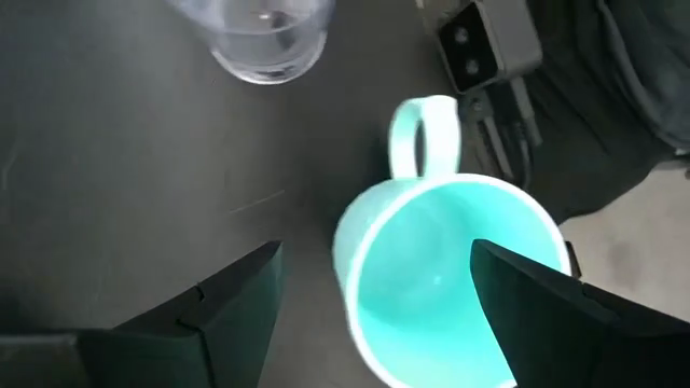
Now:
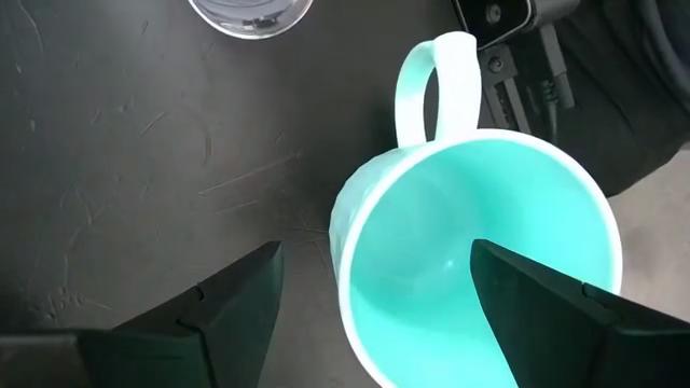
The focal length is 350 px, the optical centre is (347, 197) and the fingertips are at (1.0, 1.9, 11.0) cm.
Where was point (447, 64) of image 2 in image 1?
[432, 121]
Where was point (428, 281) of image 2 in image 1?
[423, 295]
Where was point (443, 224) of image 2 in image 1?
[432, 243]
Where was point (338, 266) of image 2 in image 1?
[345, 282]
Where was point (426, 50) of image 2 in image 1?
[414, 106]
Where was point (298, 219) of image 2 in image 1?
[303, 238]
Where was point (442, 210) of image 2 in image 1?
[432, 233]
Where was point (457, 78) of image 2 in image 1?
[440, 132]
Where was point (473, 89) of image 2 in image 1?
[452, 143]
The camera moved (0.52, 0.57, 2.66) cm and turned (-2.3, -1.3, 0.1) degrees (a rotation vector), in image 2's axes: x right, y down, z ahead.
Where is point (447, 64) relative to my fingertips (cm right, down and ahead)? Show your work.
In image 1: (432, 121)
Lens distortion: small
Corrected for the turn = (432, 121) rotated by (2.3, 1.3, -0.1) degrees = (441, 106)
Parallax in y = 106 - 64 = 42 px
Pixels from centre = 106 - 197 = -91 px
Depth = (focal length · move down - pixels from centre · move ahead) / parallax = (350 · 0.57 - (-91) · 2.66) / 42 = (199.5 - (-242.06)) / 42 = 441.56 / 42 = 10.5 cm
Right of the camera = (x - centre x) · depth / focal length = (447 - 347) · 10.5 / 350 = 3.0 cm
Down from the camera = (y - centre y) · depth / focal length = (64 - 197) · 10.5 / 350 = -4.0 cm
From the fingertips = (right, down, depth) - fingertips = (3.0, -4.0, 10.5) - (1.0, 1.9, 11.0) = (2.0, -5.9, -0.5) cm
Between the fingers? no
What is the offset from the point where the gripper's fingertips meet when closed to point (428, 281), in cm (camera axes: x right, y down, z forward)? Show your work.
In image 1: (423, 295)
Lens distortion: small
Corrected for the turn = (423, 295) rotated by (2.3, 1.3, -0.1) degrees = (431, 280)
Parallax in x = 431 - 428 = 3 px, too small to triangulate
Depth ≈ 19.5 cm
Right of the camera = (x - centre x) · depth / focal length = (428 - 347) · 19.5 / 350 = 4.5 cm
Down from the camera = (y - centre y) · depth / focal length = (281 - 197) · 19.5 / 350 = 4.7 cm
From the fingertips = (right, down, depth) - fingertips = (4.5, 4.7, 19.5) - (1.0, 1.9, 11.0) = (3.5, 2.8, 8.5) cm
Between the fingers? no
